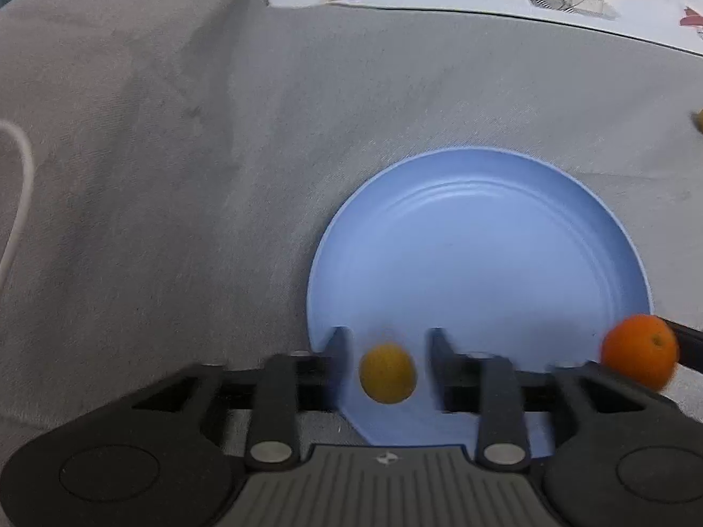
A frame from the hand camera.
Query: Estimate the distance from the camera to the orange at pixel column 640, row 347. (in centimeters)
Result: The camera is separated from the orange at pixel column 640, row 347 by 13.2 cm.
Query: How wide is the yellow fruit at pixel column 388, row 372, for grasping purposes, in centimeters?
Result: The real width of the yellow fruit at pixel column 388, row 372 is roughly 1.9 cm.
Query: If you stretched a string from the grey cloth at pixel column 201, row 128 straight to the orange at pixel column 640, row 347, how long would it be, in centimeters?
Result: The 3D distance between the grey cloth at pixel column 201, row 128 and the orange at pixel column 640, row 347 comes to 25.9 cm.
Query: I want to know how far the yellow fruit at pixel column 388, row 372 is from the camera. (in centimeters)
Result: Measured from the camera, the yellow fruit at pixel column 388, row 372 is 12.7 cm away.
